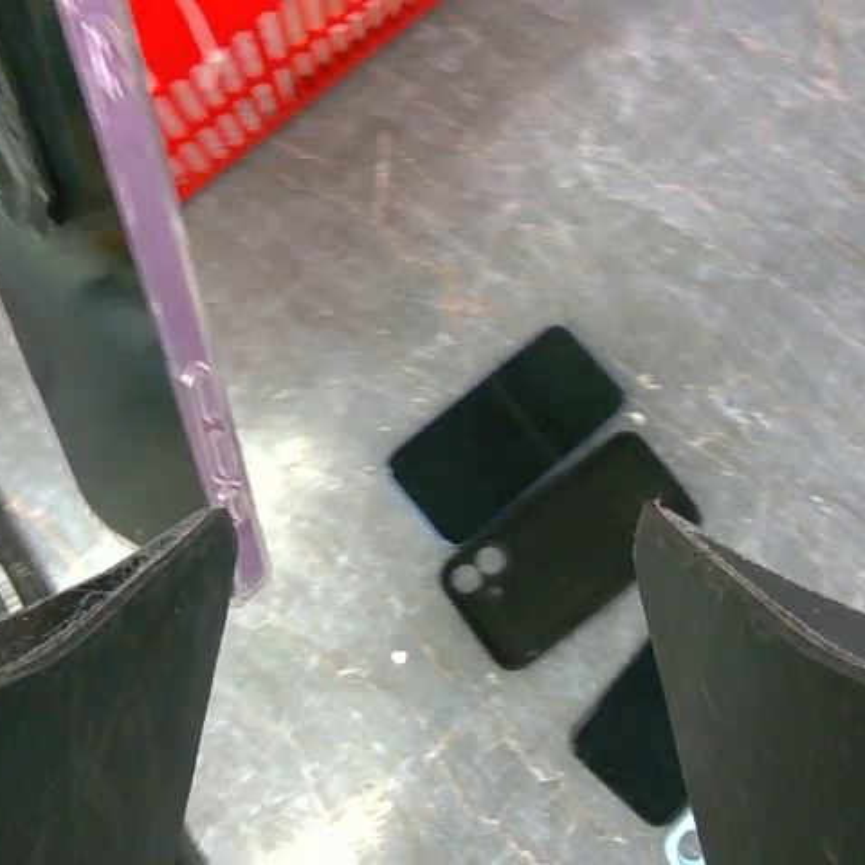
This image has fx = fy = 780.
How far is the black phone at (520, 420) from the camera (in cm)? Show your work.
Real size ≈ 14.2 cm
Edges: (418, 506), (593, 360)
Apparent size = √((593 - 418)² + (506 - 360)²) = 228 px
Depth = focal length · real size / apparent size = 780 · 14.2 / 228 = 48.6 cm
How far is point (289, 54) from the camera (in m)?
0.465
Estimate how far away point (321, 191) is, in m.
0.518
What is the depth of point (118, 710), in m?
0.094
